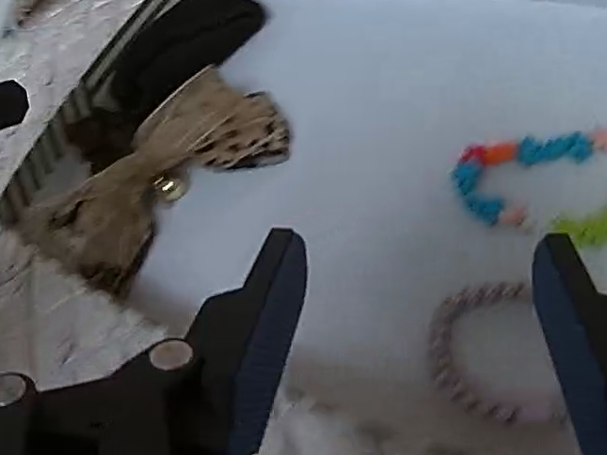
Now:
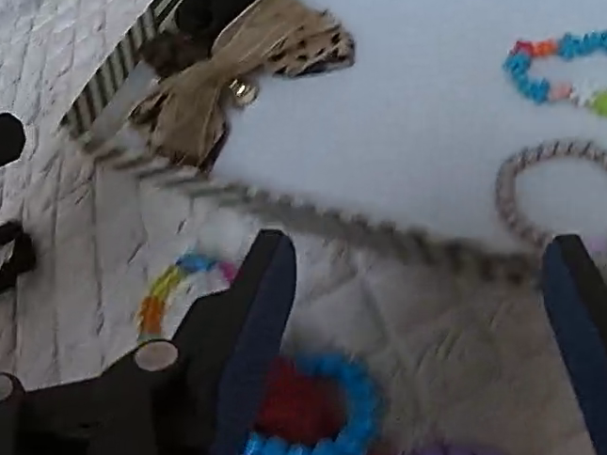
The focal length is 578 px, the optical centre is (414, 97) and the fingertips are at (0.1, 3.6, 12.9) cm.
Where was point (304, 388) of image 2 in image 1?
out of view
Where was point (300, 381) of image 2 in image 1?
out of view
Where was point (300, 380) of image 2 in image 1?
out of view
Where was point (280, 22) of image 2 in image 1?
[208, 112]
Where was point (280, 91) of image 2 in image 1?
[211, 187]
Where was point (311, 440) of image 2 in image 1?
out of view
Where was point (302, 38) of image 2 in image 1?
[232, 128]
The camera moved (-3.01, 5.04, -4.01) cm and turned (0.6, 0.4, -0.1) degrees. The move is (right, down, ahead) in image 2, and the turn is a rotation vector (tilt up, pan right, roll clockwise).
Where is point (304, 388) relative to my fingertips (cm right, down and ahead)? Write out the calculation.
Same point in image 1: out of view, so can't triangulate
Depth by eye ≈ 17.8 cm
Right of the camera ≈ -3.8 cm
Down from the camera ≈ 10.0 cm
From the fingertips = (right, down, depth) - fingertips = (-3.8, 10.0, 17.8) - (0.1, 3.6, 12.9) = (-3.9, 6.4, 4.9) cm
Between the fingers? no
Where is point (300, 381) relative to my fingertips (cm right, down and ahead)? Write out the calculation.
Same point in image 1: out of view, so can't triangulate
Depth by eye ≈ 17.9 cm
Right of the camera ≈ -3.9 cm
Down from the camera ≈ 9.8 cm
From the fingertips = (right, down, depth) - fingertips = (-3.9, 9.8, 17.9) - (0.1, 3.6, 12.9) = (-4.0, 6.2, 5.0) cm
Between the fingers? no
